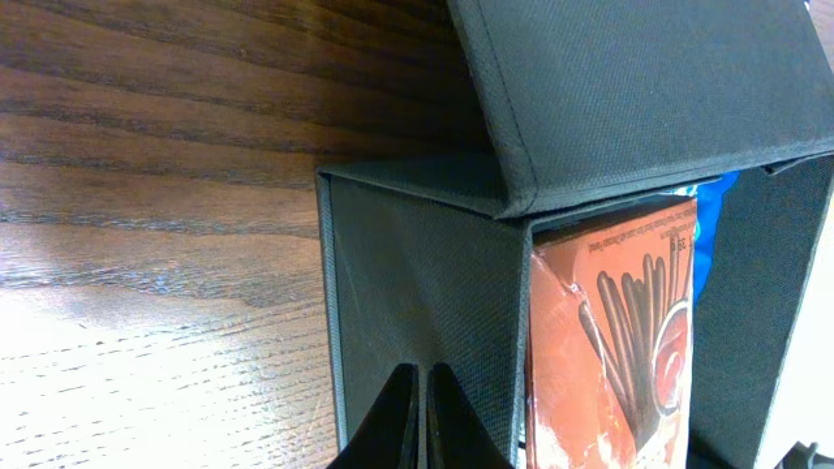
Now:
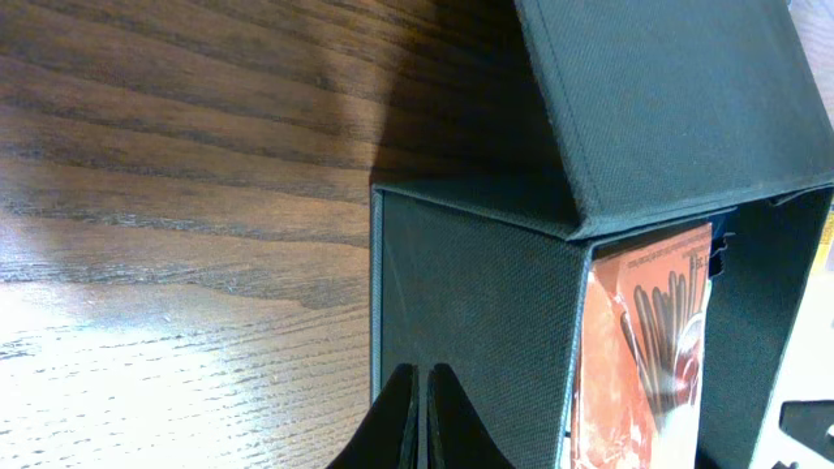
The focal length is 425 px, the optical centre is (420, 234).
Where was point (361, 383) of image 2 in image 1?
[322, 385]
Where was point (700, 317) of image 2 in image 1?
[684, 305]
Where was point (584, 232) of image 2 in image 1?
[516, 208]
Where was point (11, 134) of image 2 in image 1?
out of view
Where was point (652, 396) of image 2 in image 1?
[624, 398]
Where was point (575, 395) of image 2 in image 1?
[528, 400]
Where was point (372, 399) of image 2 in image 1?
[336, 401]
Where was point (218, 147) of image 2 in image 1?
[127, 132]
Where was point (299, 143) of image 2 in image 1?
[225, 125]
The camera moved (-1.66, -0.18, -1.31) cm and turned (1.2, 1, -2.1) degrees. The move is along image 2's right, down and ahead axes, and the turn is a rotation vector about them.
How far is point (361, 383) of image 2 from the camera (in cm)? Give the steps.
Same point in image 1: (322, 385)
Lens distortion: small
Without the rotation = (322, 385) rotated by (-1.2, -1, 2.1) degrees = (308, 392)
Shift in x = 308 - 361 = -53 px
Pixels from centre = 308 - 420 = -112 px
Depth = (focal length * move right - pixels from centre * move ahead) / shift = (425 * (-1.66) - (-112) * (-1.31)) / (-53) = (-705.5 - 146.72) / (-53) = -852.22 / (-53) = 16.1 cm
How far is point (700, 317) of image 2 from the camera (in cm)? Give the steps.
Same point in image 1: (684, 305)
Lens distortion: small
Without the rotation = (684, 305) rotated by (-1.2, -1, 2.1) degrees = (672, 323)
Shift in x = 672 - 700 = -28 px
Pixels from centre = 672 - 420 = 252 px
Depth = (focal length * move right - pixels from centre * move ahead) / shift = (425 * (-1.66) - 252 * (-1.31)) / (-28) = (-705.5 - (-330.12)) / (-28) = -375.38 / (-28) = 13.4 cm
